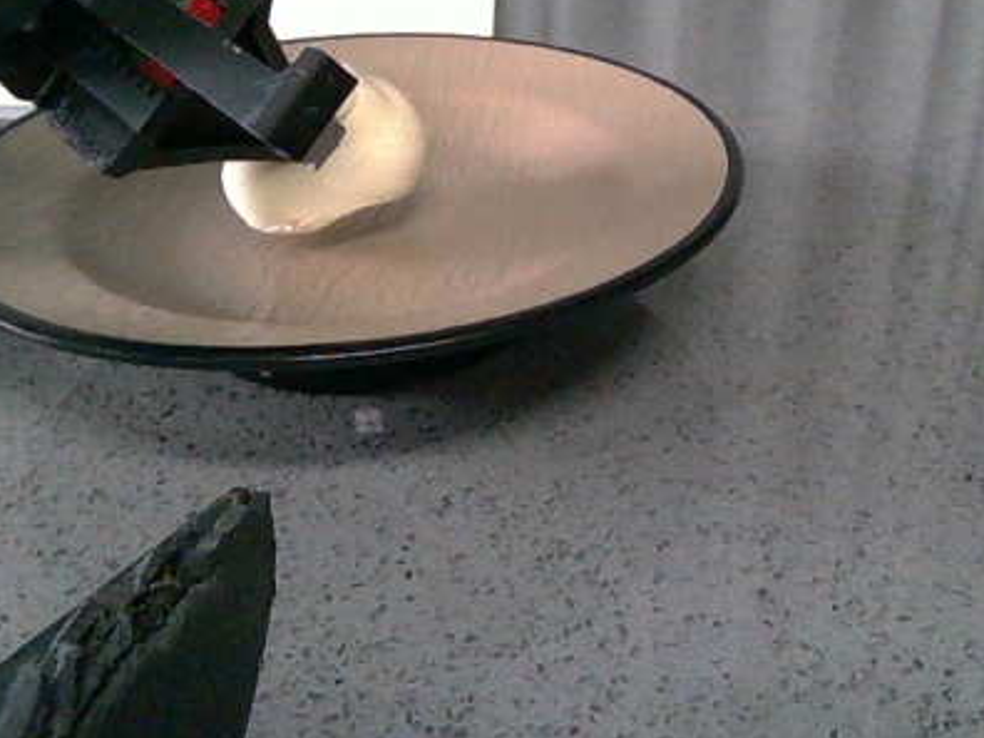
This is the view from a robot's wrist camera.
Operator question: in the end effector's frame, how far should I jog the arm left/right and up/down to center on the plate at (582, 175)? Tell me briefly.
Move the gripper 0.6 centimeters left and 5.6 centimeters down.

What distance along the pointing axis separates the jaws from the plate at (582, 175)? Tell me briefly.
Approximately 21.9 centimeters.

